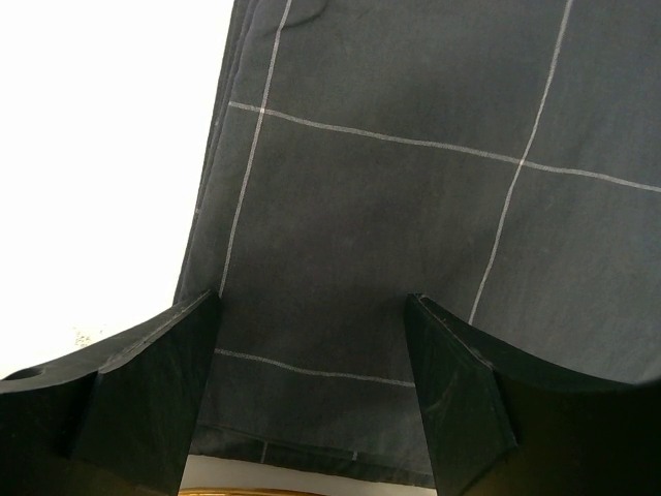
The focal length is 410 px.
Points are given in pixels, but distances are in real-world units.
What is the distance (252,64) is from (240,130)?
0.074 ft

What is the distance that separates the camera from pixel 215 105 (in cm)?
13.9

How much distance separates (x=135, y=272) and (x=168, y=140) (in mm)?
49

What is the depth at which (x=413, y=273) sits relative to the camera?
148 millimetres

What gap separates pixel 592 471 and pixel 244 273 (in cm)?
11.3

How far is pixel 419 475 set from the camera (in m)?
0.156

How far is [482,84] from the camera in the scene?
0.467 feet

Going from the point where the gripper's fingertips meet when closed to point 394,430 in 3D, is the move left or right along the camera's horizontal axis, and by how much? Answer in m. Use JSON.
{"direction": "right", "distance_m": 0.031}

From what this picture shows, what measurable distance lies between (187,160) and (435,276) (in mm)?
98

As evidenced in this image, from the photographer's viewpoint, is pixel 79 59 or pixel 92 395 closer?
pixel 92 395

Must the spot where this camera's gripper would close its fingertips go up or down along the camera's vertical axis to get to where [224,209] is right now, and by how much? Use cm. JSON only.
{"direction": "up", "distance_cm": 3.3}

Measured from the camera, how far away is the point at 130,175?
141 mm

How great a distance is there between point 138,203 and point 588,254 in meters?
0.167

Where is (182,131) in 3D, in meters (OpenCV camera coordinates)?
(-0.050, -0.043, 0.140)

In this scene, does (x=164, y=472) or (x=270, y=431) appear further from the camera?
(x=270, y=431)

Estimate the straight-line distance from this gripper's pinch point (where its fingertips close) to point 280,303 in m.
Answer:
0.012

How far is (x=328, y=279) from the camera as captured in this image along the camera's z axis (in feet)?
0.477

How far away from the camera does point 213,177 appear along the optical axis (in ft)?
0.459

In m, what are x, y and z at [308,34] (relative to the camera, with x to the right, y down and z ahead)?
(-0.006, -0.075, 0.137)

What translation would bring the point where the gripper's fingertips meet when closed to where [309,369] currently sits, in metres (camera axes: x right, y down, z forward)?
(-0.001, 0.025, -0.002)

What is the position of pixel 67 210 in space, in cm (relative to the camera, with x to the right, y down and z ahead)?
(-9.2, -1.6, 14.1)

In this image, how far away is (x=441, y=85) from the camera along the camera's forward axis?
0.463 ft

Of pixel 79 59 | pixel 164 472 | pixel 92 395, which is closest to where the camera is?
pixel 92 395

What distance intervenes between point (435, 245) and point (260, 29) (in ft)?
0.315

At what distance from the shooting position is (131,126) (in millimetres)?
139

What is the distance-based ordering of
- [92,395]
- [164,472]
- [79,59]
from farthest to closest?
[79,59] > [164,472] > [92,395]

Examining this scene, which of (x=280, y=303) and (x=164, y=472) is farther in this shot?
(x=280, y=303)
